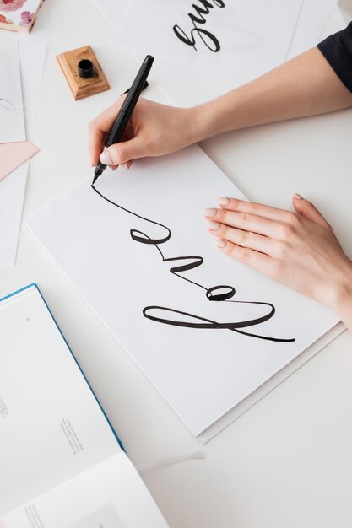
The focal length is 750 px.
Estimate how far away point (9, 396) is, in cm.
68.8
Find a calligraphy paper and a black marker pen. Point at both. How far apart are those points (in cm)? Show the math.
Calligraphy paper: at (176, 285), depth: about 74.9 cm
Black marker pen: at (126, 110), depth: about 76.4 cm
Difference in the image plane: about 18.4 cm
Depth difference = 76.4 - 74.9 = 1.5 cm
Distance = sqrt(difference in the image plane^2 + depth difference^2) = sqrt(18.4^2 + 1.5^2) = 18.5 cm
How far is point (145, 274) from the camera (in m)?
0.75
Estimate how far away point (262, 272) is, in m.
0.77
